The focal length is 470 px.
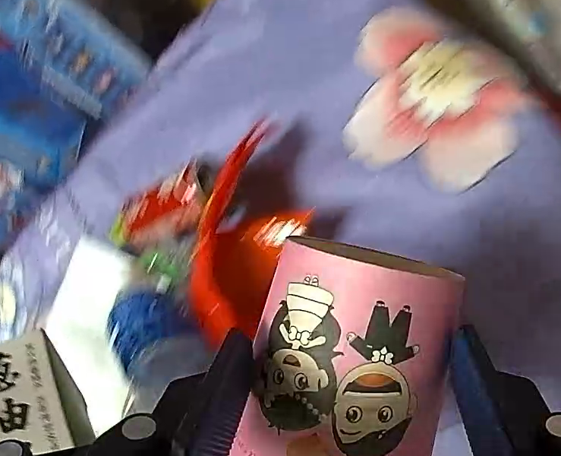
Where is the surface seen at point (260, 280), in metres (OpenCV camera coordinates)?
(-0.012, 0.030, 0.262)

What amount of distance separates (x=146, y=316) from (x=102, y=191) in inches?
12.14

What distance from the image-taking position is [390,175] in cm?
29.9

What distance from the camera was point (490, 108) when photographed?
0.26m

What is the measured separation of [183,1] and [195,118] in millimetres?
381

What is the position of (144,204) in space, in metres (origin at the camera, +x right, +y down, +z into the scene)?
(-0.118, -0.020, 0.394)

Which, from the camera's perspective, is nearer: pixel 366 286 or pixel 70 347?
pixel 366 286

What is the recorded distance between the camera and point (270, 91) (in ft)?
1.36

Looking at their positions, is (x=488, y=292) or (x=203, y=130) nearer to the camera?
(x=488, y=292)

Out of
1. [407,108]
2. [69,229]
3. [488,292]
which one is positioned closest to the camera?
[488,292]

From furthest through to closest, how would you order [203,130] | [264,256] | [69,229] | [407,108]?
1. [69,229]
2. [203,130]
3. [407,108]
4. [264,256]

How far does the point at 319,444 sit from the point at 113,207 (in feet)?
1.60

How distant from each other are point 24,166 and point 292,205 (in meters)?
0.43

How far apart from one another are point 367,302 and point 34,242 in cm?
60.9

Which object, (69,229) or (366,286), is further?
(69,229)

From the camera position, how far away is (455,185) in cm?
26.4

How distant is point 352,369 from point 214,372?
0.103 feet

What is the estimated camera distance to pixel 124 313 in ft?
0.95

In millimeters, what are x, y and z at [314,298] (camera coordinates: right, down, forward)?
(8, 16, 109)

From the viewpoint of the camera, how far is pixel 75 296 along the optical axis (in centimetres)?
39.7

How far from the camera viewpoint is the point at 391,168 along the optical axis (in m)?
0.30

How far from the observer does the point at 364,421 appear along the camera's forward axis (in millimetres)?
102

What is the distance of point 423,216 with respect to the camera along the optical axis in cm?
27.2
